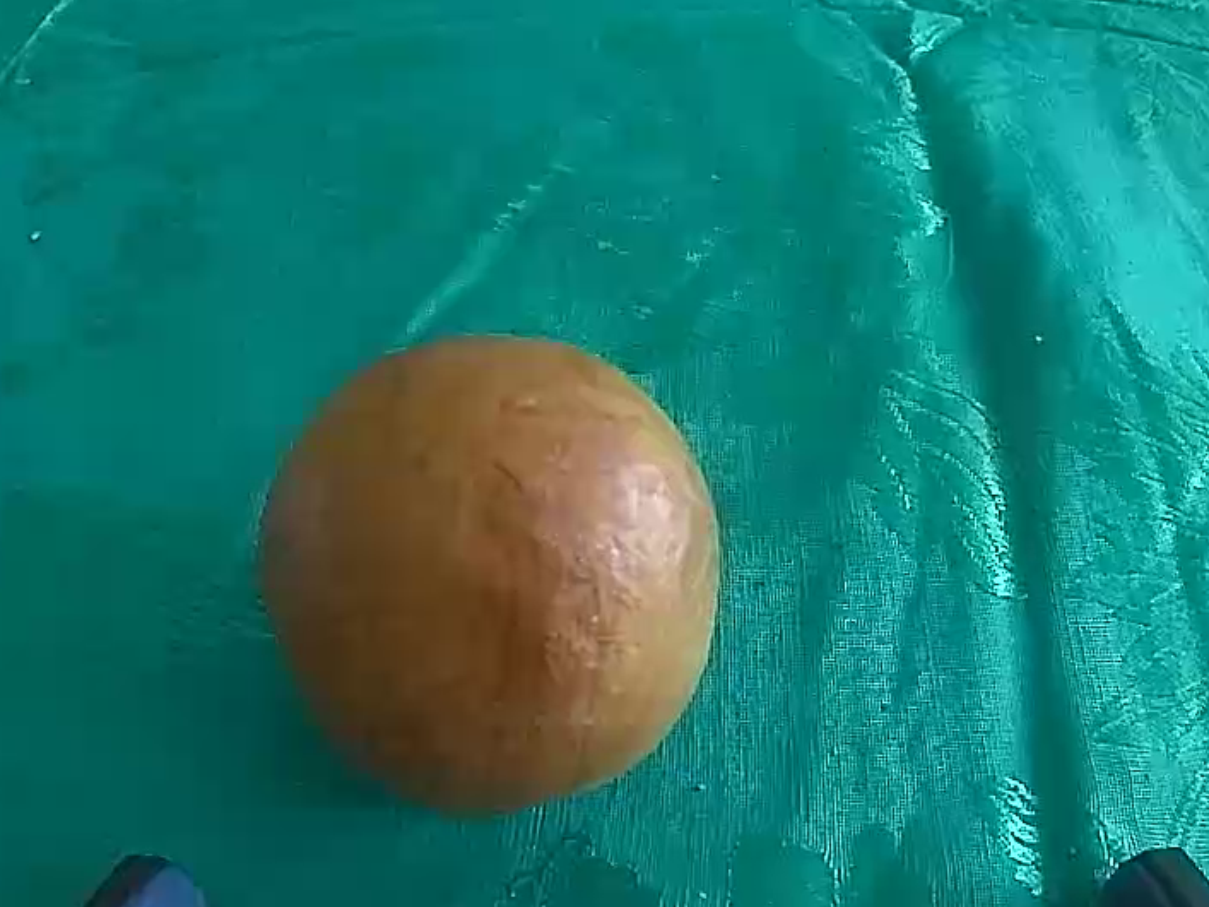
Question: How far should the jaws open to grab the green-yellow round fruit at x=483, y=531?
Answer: 0.043 m

